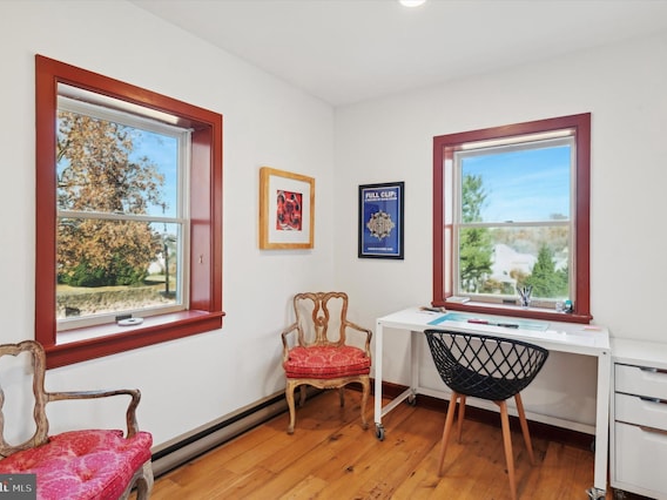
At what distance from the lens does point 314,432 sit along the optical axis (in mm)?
2761

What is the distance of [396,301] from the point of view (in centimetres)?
336

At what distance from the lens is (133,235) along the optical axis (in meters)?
2.39

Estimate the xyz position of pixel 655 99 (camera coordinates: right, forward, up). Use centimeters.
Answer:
(191, 238, 89)

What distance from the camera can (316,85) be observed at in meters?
3.20

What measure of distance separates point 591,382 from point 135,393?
8.76 feet

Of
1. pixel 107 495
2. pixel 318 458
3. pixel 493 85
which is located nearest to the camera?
pixel 107 495

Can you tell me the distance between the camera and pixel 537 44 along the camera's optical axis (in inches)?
98.7

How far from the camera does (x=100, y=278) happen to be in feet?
7.36

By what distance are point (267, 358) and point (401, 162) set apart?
6.25 feet

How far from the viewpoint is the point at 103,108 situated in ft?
7.13

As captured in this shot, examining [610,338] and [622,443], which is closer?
[622,443]

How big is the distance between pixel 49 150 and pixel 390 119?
2.46 metres

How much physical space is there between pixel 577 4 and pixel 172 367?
2.98 metres

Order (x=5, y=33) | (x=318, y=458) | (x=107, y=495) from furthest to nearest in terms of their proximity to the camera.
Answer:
(x=318, y=458) > (x=5, y=33) > (x=107, y=495)

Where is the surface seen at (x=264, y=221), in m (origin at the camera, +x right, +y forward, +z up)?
(-0.50, 2.93, 0.21)

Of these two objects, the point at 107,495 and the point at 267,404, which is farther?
the point at 267,404

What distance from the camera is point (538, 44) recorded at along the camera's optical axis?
251cm

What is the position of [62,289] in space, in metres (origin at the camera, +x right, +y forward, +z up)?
(-1.41, 2.08, -0.21)

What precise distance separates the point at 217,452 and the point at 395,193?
90.4 inches

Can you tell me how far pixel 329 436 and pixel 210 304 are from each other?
120cm

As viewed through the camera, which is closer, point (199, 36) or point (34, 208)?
point (34, 208)

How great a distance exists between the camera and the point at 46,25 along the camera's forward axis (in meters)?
1.80
